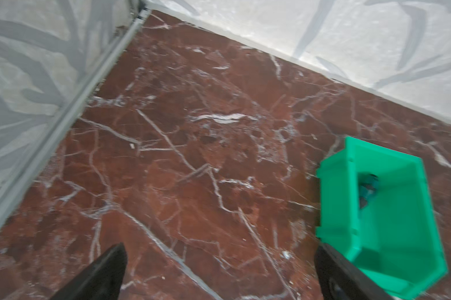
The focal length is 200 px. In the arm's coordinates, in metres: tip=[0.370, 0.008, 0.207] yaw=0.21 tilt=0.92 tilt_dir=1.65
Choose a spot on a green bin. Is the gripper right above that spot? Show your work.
Green bin: at (386, 236)
Going straight down, the gripper lands at: (195, 250)
Offset right in the image ~ 0.288 m
Offset up in the image ~ 0.013 m
Image right, in the arm's axes = (cos(yaw), sin(yaw)) = (cos(0.21), sin(0.21)) = (0.978, 0.208)
Image up, in the arm's axes = (-sin(yaw), cos(yaw)) = (-0.208, 0.978)
Move = offset right * image right + offset up * image up = 0.288 * (0.978, 0.208) + 0.013 * (-0.208, 0.978) = (0.279, 0.073) m
New position = tip + move = (0.370, 0.008) + (0.279, 0.073) = (0.649, 0.081) m
Length of the move = sqrt(0.279**2 + 0.073**2) = 0.288 m
Lined up (within 0.02 m)? 0.288 >= 0.02, so no
